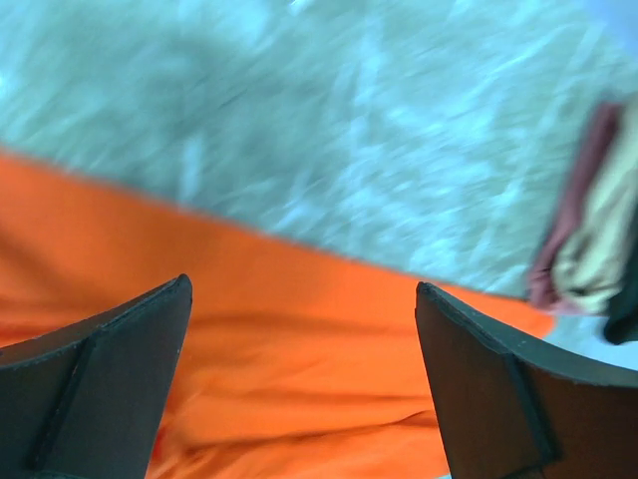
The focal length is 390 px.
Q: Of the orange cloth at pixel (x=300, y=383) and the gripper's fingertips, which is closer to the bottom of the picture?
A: the orange cloth at pixel (x=300, y=383)
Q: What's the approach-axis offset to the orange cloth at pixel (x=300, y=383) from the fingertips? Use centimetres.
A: 1.1
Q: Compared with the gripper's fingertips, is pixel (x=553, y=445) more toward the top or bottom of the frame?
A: bottom
